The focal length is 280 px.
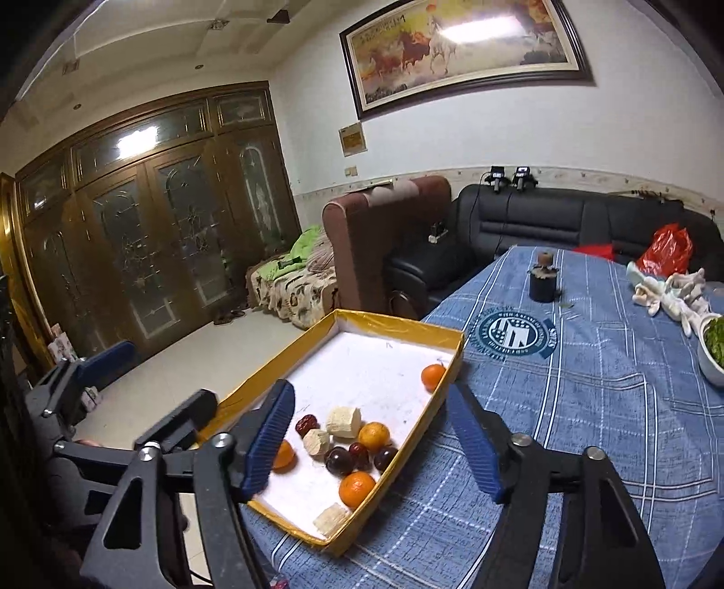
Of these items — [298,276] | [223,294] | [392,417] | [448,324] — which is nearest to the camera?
[392,417]

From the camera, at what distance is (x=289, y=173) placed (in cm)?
302.1

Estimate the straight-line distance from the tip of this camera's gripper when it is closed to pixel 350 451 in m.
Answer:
0.159

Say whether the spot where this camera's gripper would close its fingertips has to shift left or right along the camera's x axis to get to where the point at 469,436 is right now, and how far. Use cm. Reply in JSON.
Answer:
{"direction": "right", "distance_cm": 3.5}

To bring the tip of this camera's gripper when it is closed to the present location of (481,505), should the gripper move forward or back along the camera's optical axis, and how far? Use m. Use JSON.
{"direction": "forward", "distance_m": 0.069}

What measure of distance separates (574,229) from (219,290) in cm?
320.2

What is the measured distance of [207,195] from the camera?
7.927 ft

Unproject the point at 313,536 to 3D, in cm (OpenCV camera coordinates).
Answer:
(-4.6, 18.8, 17.5)

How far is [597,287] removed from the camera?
466 mm

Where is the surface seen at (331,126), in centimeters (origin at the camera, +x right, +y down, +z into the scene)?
(-37.5, -183.6, 230.6)

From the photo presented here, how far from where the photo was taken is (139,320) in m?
2.140

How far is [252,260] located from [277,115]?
1.869 m

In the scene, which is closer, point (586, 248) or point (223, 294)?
point (586, 248)

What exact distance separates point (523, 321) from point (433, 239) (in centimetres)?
127.6

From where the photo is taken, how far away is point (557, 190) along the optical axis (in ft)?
4.039

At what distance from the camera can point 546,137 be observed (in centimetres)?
118.5

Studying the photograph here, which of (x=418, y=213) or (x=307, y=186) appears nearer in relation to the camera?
(x=418, y=213)

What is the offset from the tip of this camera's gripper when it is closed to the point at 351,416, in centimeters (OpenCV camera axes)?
(-1.9, 7.5, 15.5)

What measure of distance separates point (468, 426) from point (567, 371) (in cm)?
33.0

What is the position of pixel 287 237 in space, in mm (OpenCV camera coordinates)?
(-999, -921, 3245)

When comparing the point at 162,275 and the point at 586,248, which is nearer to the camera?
the point at 586,248

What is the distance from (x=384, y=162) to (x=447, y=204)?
72.8 centimetres

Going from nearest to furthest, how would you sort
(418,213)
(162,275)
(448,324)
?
1. (448,324)
2. (418,213)
3. (162,275)

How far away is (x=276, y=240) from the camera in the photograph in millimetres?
3153

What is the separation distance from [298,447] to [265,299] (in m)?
2.286

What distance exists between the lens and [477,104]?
1365mm

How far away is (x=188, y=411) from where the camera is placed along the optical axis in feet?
0.349
